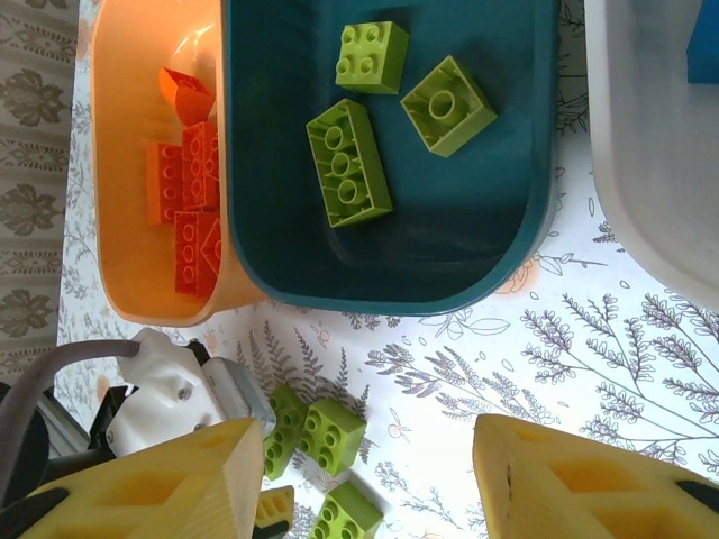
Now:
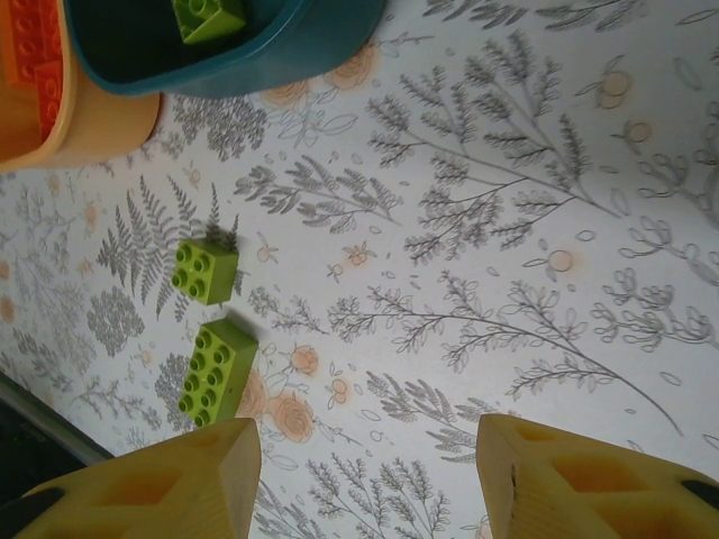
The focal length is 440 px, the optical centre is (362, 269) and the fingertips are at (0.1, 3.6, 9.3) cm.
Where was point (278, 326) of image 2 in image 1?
[407, 505]
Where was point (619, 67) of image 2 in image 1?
out of view
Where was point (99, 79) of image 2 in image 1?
[258, 278]
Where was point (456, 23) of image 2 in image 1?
[633, 256]
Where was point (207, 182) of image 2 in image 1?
[336, 344]
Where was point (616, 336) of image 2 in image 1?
out of view
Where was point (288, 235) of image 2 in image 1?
[424, 419]
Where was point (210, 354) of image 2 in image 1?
[337, 528]
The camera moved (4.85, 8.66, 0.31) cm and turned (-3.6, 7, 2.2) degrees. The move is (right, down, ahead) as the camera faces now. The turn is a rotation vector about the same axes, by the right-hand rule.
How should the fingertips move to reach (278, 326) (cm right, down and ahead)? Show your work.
Same point in image 1: (407, 505)
Lens distortion: small
Without the rotation = (407, 505) rotated by (3.6, -7, -2.2) degrees = (361, 468)
Parallax in y = 468 - 326 = 142 px
Pixels from centre = 468 - 269 = 199 px
Depth = (focal length · move down - pixels from centre · move ahead) / parallax = (440 · 8.66 - 199 · 0.31) / 142 = (3810.4 - 61.69) / 142 = 3748.71 / 142 = 26.4 cm
Right of the camera = (x - centre x) · depth / focal length = (278 - 362) · 26.4 / 440 = -5.0 cm
Down from the camera = (y - centre y) · depth / focal length = (326 - 269) · 26.4 / 440 = 3.4 cm
Offset = (right, down, depth) - fingertips = (-5.0, 3.4, 26.4) - (0.1, 3.6, 9.3) = (-5.1, -0.2, 17.1) cm
Between the fingers? no
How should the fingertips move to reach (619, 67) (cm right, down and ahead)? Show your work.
Same point in image 1: out of view, so can't triangulate
Estimated depth ≈ 16.2 cm
Right of the camera ≈ 9.6 cm
Down from the camera ≈ -7.5 cm
Offset = (right, down, depth) - fingertips = (9.6, -7.5, 16.2) - (0.1, 3.6, 9.3) = (9.5, -11.1, 6.9) cm
Between the fingers? no
